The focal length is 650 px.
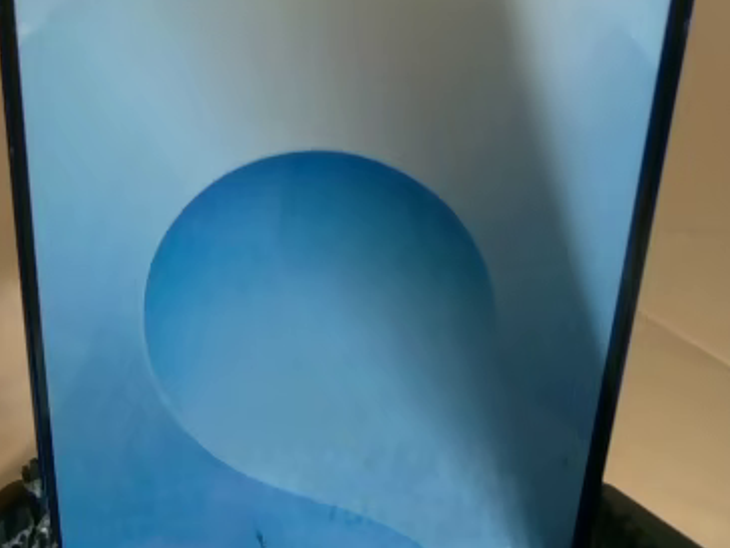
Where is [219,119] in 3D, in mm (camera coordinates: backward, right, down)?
(-74, -17, -18)

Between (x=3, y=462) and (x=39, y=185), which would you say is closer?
(x=39, y=185)

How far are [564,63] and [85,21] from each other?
0.053 m

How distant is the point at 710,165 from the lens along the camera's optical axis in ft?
2.751

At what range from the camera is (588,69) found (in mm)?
74

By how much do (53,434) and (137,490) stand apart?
0.014m

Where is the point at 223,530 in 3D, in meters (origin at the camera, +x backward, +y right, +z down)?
(-0.088, -0.020, 0.036)

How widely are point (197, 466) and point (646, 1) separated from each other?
0.077 m

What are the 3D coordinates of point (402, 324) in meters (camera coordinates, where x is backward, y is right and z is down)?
(-0.081, 0.004, 0.006)

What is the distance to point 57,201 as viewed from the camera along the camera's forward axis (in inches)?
2.98

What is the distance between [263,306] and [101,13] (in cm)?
3.8

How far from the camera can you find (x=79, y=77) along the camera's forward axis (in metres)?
0.072

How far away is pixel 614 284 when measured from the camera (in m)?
0.081

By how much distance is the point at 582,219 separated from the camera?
7.9 centimetres

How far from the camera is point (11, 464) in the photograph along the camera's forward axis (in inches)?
15.48

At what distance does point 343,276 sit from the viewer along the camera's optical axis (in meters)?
0.079

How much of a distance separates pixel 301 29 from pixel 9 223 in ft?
0.799

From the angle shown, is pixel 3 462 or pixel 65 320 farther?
pixel 3 462

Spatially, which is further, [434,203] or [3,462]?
[3,462]

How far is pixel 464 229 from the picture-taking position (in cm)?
7.9
